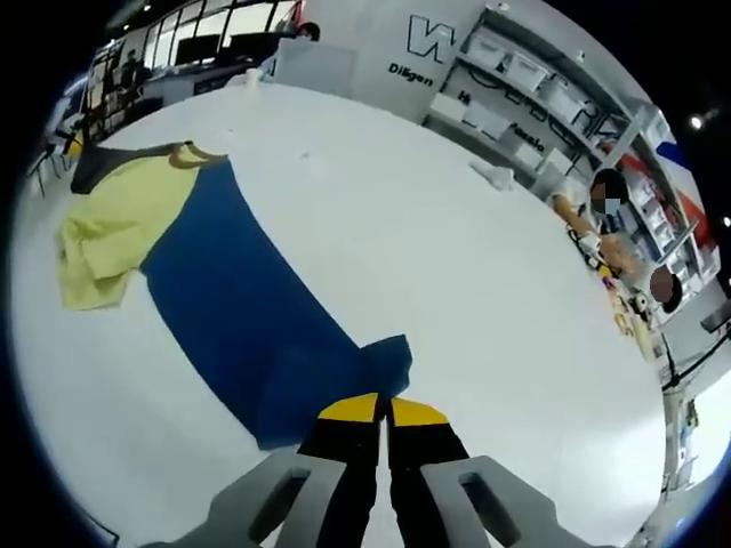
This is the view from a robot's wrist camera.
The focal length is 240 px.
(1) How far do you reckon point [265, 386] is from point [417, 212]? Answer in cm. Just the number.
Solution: 29.9
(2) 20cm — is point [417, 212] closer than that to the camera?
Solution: No.
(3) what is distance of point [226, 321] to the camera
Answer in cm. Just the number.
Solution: 16.5
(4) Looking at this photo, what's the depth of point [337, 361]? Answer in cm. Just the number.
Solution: 17.9
